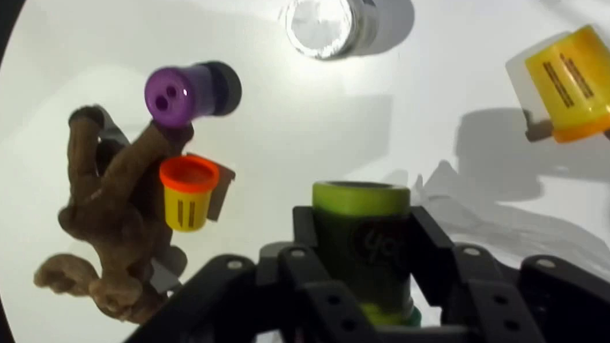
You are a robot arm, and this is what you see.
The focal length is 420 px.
Input: From the camera's point of view, which is nearer: the surface at (145, 174) or the surface at (524, 320)?
Output: the surface at (524, 320)
Input: Estimate depth: the surface at (583, 237).
Output: 31.3 centimetres
Input: Distance to the surface at (276, 118) exceeds distance to the surface at (283, 263) by how much?
Output: 23.4 centimetres
Input: Is distance camera to the surface at (155, 149) smaller than 20 centimetres? Answer yes or no.
Output: no
Input: Give me the range from the camera to the surface at (254, 194).
Output: 38.4 centimetres
Input: What's the spatial distance between the surface at (524, 320) and the surface at (283, 263)?
Output: 6.0 centimetres
